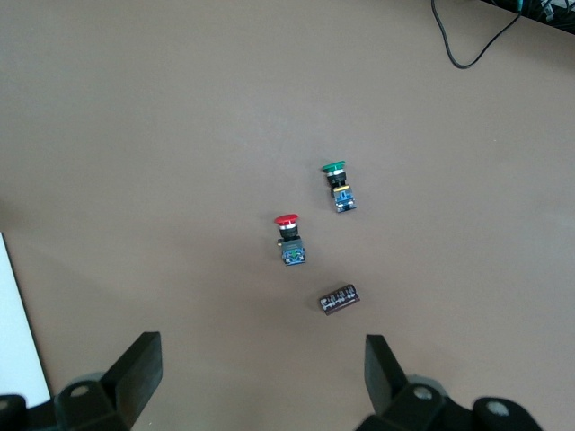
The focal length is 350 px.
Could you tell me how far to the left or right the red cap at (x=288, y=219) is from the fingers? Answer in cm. Right: 1.3 centimeters.
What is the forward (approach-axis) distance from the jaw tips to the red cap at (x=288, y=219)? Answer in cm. 38.9 centimeters.
